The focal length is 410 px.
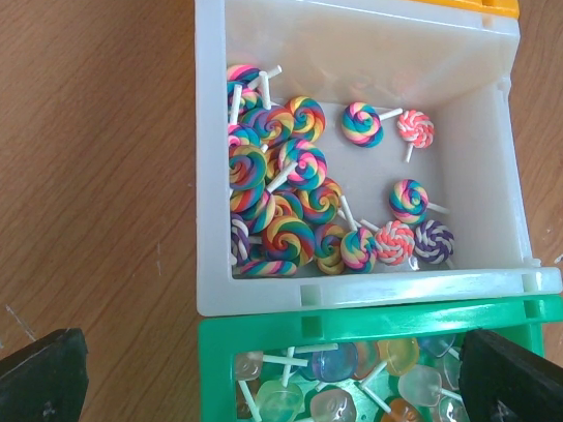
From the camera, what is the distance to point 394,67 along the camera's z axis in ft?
0.66

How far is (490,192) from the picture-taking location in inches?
8.48

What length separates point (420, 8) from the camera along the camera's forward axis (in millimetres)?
167

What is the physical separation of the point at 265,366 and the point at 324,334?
0.07 metres

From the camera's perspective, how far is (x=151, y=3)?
0.702 feet

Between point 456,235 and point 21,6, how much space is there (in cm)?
25.9

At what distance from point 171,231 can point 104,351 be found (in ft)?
0.20

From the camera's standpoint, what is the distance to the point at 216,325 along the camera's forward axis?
0.12 metres

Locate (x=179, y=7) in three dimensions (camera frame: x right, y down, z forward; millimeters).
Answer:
(-56, -111, 218)

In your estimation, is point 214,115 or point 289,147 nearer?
point 214,115

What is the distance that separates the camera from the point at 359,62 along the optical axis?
194 millimetres

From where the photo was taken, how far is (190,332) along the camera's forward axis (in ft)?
0.62

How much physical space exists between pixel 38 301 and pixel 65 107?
0.09 metres

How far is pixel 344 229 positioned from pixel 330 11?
4.15 inches

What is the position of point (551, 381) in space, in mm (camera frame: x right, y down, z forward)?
(44, 28, 67)

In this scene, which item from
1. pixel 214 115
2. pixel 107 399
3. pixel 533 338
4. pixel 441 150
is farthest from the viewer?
pixel 441 150

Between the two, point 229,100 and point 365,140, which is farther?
point 365,140

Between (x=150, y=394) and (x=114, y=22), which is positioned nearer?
(x=150, y=394)

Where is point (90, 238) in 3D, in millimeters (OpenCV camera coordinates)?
(-88, 13, 184)

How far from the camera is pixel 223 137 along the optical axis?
131 mm

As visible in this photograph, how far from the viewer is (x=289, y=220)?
18.4cm

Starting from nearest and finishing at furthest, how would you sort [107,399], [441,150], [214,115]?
1. [214,115]
2. [107,399]
3. [441,150]

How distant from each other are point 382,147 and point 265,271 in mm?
112
